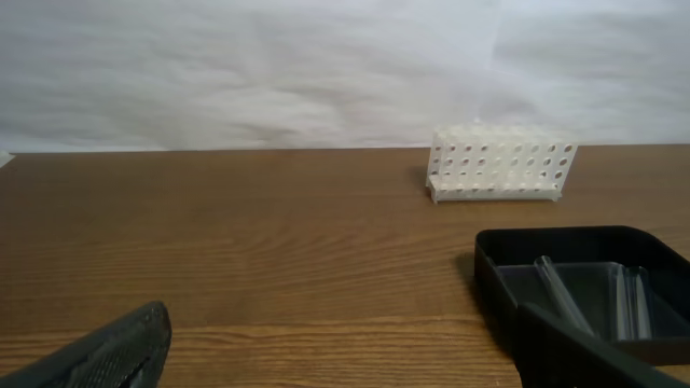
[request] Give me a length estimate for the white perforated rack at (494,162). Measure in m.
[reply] 0.187 metres or so.
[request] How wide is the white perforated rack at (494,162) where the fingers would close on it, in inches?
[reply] 3.9 inches wide.
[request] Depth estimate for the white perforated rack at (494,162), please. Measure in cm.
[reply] That's 45.7 centimetres.
